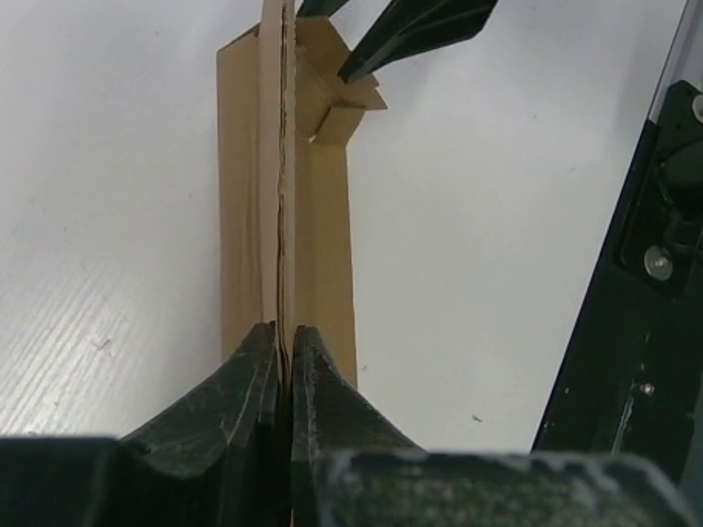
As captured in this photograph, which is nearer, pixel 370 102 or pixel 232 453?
pixel 232 453

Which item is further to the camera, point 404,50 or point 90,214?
point 90,214

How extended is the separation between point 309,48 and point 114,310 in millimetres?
194

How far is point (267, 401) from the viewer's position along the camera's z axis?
96 mm

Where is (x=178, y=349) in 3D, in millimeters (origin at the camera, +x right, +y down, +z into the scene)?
(-109, 54, 373)

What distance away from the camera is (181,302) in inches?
14.90

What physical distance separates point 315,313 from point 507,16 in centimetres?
31.5

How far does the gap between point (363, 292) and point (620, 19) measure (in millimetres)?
368

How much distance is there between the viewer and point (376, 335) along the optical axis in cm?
42.4

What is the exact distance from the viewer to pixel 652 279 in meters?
0.52

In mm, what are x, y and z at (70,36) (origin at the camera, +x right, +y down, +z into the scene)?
(-184, -149, 381)

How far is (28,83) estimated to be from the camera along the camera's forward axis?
366mm

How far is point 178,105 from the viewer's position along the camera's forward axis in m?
0.40

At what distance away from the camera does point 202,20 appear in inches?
16.39

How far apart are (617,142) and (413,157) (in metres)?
0.20

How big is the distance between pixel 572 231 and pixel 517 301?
0.08 m

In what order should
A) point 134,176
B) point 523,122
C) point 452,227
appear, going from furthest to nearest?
point 523,122 → point 452,227 → point 134,176

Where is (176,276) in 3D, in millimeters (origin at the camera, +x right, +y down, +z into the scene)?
(-112, 8, 380)

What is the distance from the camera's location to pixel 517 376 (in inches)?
18.11

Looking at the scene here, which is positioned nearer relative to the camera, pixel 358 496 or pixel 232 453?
pixel 358 496

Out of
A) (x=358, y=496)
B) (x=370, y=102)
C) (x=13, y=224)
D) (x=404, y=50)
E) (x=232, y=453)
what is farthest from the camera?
(x=370, y=102)

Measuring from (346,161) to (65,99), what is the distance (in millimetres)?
190

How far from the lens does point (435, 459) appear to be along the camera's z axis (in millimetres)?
34
